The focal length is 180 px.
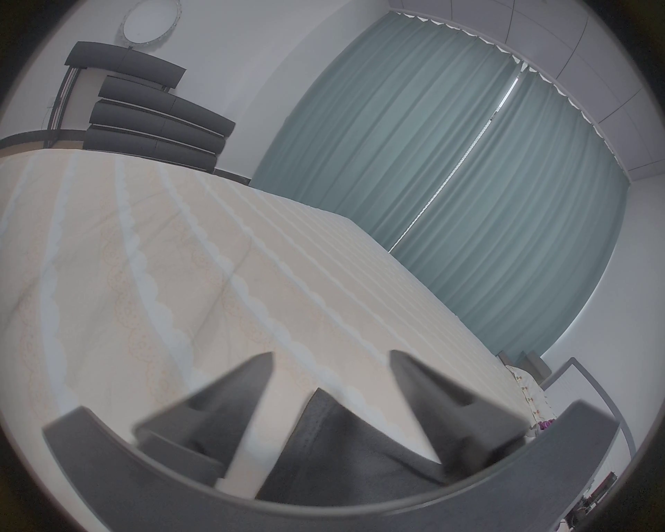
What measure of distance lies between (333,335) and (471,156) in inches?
61.94

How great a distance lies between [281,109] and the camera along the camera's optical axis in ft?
4.63

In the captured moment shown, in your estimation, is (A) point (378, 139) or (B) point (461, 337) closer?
(B) point (461, 337)

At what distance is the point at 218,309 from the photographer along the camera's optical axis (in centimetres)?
12.4

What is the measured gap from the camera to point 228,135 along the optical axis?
1.26 meters

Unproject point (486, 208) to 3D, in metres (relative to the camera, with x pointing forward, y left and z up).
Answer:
(1.008, -1.110, 0.411)

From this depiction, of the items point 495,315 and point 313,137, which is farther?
point 313,137

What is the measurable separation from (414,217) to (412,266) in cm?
36.7

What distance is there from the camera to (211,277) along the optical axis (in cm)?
14.2

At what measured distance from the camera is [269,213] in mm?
354

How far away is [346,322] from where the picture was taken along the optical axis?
219 millimetres

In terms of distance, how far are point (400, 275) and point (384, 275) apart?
0.20 meters

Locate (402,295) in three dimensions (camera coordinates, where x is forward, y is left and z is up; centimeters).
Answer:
(48.7, -20.0, -8.3)

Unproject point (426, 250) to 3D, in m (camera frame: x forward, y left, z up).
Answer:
(1.233, -0.693, 0.111)

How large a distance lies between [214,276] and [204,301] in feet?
0.10

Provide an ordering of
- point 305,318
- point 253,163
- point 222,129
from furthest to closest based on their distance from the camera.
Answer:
1. point 253,163
2. point 222,129
3. point 305,318

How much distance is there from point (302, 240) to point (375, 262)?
33.7 cm

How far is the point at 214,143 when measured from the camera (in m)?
1.21

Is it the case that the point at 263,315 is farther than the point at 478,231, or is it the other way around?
the point at 478,231

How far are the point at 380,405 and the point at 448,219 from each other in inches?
53.52

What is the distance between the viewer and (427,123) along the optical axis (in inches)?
42.08

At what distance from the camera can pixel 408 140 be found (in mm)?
1159

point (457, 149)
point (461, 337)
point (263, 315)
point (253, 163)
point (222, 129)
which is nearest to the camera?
point (263, 315)
